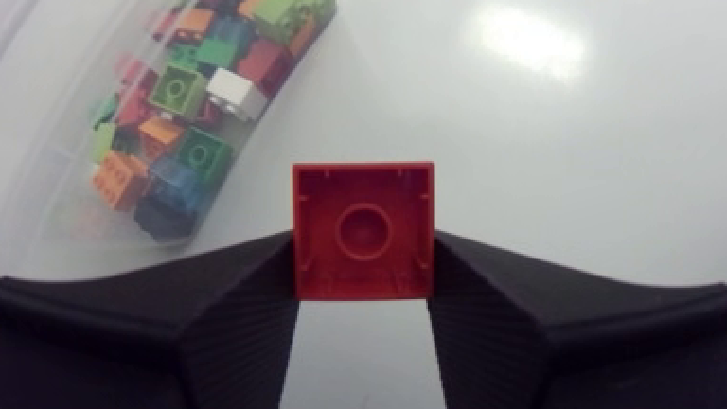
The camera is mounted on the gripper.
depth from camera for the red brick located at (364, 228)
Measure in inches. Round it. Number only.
4
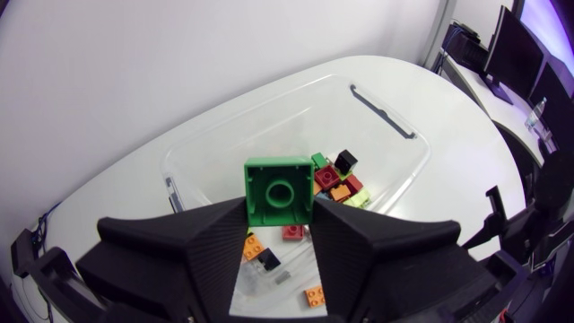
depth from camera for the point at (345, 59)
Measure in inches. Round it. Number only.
26
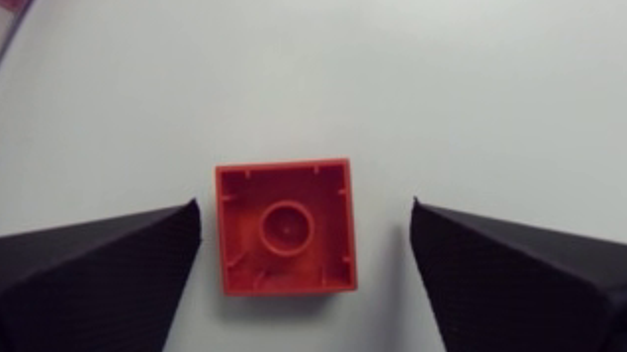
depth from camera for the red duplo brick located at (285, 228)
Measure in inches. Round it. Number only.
4
